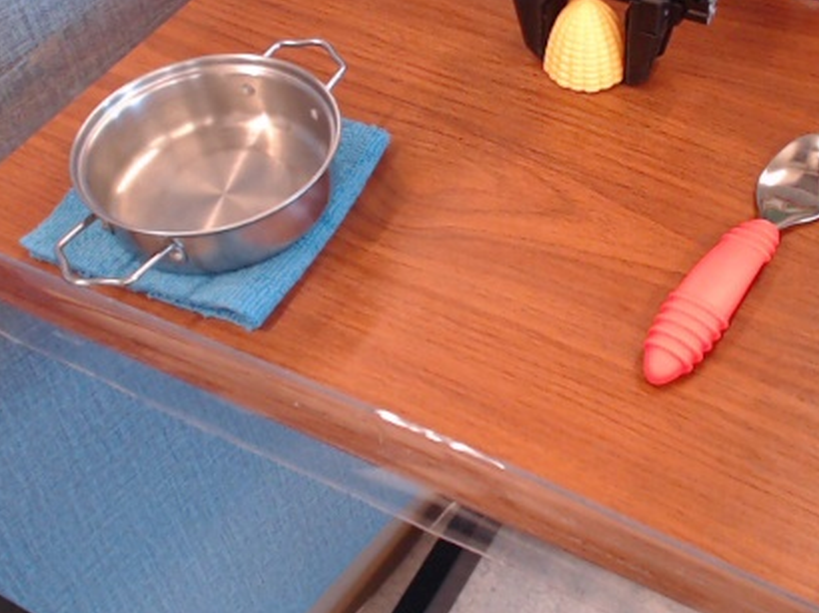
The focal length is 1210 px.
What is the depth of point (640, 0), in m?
0.495
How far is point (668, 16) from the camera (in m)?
0.502
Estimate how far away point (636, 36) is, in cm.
50.9
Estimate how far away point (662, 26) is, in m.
0.501
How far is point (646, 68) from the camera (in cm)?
52.0
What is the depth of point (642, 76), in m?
0.525
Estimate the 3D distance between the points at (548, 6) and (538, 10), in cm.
1.1
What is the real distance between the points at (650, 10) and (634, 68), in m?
0.035
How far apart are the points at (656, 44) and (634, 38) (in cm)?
1.0
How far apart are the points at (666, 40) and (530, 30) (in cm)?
6.0
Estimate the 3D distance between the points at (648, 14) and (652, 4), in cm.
0.6
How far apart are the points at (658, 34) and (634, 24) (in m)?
0.011
